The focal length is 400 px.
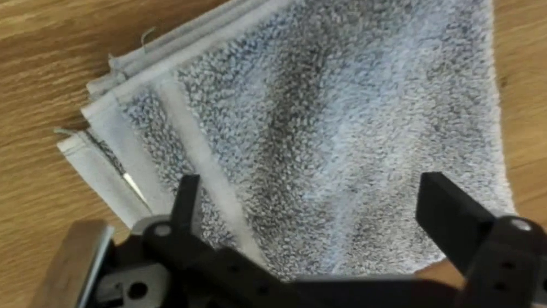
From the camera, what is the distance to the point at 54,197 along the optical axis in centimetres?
18.3

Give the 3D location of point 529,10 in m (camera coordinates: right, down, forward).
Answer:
(0.127, -0.072, 0.208)

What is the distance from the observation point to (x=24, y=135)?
6.59 inches

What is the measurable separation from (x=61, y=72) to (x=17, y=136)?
0.04m

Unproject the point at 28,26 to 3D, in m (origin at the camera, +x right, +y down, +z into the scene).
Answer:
(-0.095, -0.050, 0.150)

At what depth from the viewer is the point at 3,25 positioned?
14.8cm

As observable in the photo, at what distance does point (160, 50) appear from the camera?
0.522ft

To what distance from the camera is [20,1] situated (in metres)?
0.15

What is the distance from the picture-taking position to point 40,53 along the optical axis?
0.15m

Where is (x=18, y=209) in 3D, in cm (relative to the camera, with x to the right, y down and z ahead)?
(-11.9, 2.6, 18.1)

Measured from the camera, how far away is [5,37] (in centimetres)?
15.0

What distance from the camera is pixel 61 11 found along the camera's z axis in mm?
151

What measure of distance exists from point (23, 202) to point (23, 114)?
4.4 centimetres

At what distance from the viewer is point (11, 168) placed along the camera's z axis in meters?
0.17
